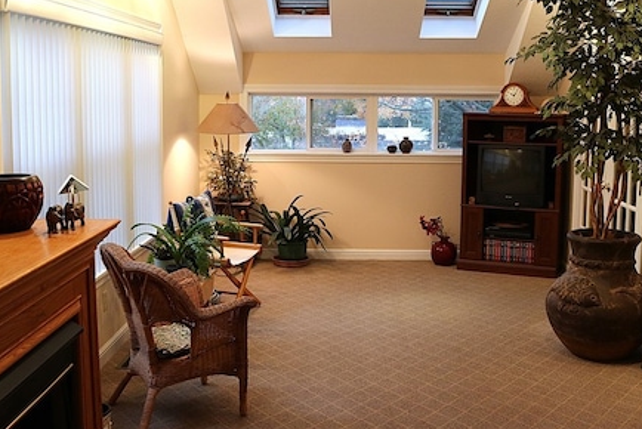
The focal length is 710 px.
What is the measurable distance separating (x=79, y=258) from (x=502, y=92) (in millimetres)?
4845

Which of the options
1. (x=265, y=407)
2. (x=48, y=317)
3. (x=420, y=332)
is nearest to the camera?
(x=48, y=317)

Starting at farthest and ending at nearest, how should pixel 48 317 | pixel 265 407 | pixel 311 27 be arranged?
1. pixel 311 27
2. pixel 265 407
3. pixel 48 317

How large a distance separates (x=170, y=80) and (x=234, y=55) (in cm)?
75

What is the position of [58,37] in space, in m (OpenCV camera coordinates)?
(-1.36, -0.92, 3.70)

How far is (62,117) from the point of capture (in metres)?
3.78

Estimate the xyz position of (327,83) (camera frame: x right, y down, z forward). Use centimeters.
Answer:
(7, -129, 694)

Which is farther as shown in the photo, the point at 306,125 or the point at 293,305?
the point at 306,125

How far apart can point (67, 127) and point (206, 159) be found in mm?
3087

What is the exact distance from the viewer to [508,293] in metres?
5.81

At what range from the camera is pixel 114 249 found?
3404 mm

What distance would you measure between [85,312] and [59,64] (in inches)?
59.5

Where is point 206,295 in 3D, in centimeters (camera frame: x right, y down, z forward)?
(-73, 51, 460)

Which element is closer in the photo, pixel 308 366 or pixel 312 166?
pixel 308 366

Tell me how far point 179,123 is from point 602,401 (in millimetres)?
4044

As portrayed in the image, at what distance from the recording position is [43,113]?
3571 mm

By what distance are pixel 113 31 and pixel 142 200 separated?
1343 mm

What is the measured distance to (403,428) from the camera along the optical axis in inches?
136

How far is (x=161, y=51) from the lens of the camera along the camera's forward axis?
5.45m

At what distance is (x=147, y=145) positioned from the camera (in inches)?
206

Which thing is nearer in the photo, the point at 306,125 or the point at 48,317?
the point at 48,317

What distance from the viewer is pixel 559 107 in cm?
424

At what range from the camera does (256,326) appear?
497cm
